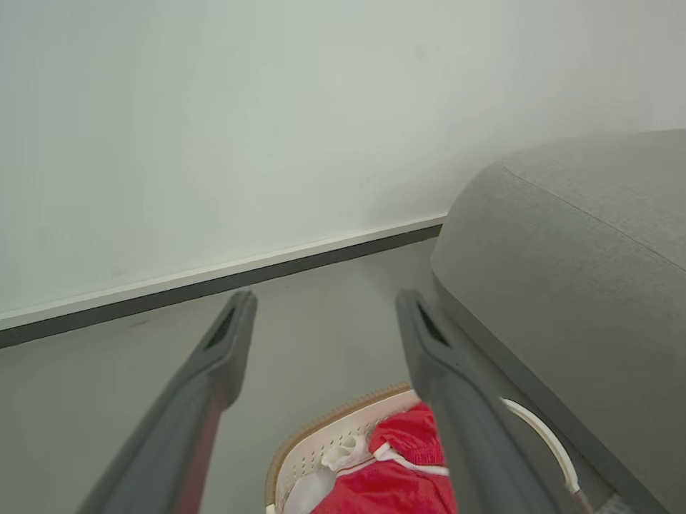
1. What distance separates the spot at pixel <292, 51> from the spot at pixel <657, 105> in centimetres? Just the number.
121.5
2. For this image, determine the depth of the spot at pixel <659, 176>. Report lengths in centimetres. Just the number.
46.5
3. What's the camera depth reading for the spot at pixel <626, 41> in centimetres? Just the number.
85.3
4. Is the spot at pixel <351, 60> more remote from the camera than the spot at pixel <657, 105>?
No
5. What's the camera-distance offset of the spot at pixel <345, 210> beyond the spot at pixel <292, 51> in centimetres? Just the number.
23.4
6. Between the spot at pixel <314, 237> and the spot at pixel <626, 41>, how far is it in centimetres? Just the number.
88.6
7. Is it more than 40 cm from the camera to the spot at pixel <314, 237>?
Yes
